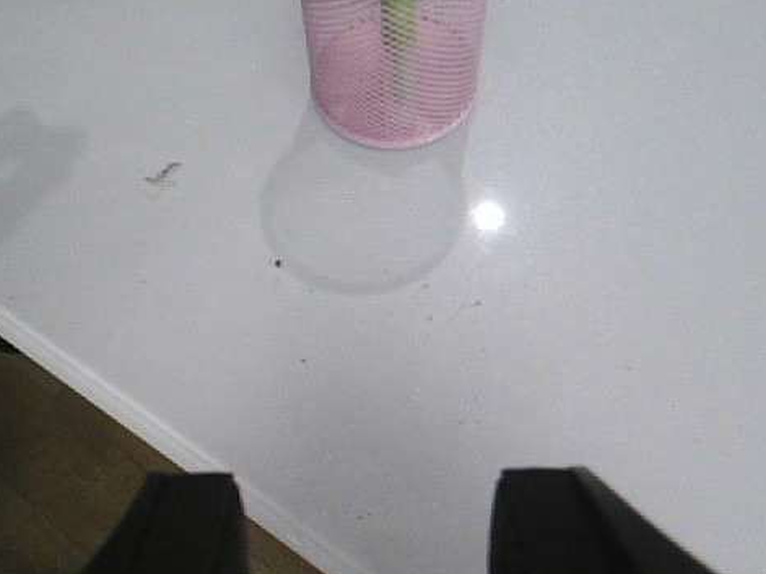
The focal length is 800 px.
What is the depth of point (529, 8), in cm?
40.8
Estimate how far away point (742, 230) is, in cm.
34.5
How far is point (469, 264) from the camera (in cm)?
34.6
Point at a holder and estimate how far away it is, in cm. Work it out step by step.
Location: (391, 33)
Endpoints: (308, 46), (480, 46)
Size in pixels = 480 − 308 = 172 px
Real size ≈ 7.3 cm
Depth = focal length × real size / size in pixels = 800 × 7.3 / 172 = 34.0 cm
